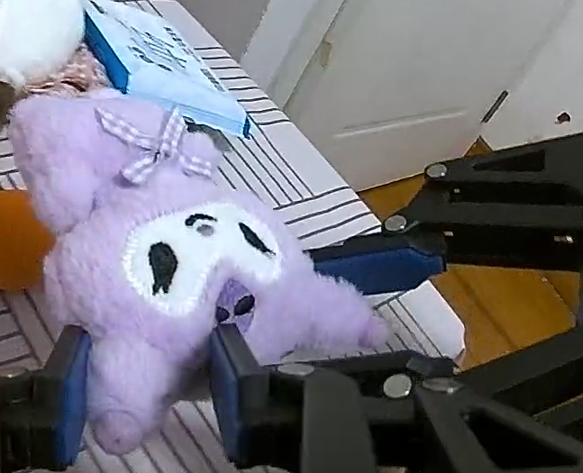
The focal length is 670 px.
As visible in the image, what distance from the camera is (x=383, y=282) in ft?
0.69

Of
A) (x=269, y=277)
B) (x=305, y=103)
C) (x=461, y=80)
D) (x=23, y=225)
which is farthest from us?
(x=461, y=80)

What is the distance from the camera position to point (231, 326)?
6.06 inches

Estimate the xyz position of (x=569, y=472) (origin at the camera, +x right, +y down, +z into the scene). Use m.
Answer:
(0.035, 0.029, 0.074)

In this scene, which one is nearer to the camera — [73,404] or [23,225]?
[73,404]

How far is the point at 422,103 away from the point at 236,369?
4.466ft

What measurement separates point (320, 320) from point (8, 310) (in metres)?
0.14

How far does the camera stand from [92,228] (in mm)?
161

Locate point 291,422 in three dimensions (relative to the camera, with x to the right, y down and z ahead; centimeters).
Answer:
(0.1, 3.1, 11.0)

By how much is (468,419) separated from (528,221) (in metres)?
0.11

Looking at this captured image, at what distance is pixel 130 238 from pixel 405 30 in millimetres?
1058

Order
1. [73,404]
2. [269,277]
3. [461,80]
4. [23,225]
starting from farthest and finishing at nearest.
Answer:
[461,80] → [23,225] → [269,277] → [73,404]

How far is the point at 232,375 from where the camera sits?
0.12 metres

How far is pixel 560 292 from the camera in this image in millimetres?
1747

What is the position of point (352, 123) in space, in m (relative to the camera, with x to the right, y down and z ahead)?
(0.121, -0.214, 1.287)

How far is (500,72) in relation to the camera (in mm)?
1560

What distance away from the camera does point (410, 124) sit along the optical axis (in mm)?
1468

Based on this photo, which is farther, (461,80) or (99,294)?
(461,80)

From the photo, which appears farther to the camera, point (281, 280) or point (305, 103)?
point (305, 103)

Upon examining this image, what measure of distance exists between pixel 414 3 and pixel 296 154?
76.6 cm

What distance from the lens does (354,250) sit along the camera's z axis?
0.21 m

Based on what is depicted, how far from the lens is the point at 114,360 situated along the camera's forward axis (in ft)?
0.49

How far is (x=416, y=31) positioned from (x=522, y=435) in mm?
1161
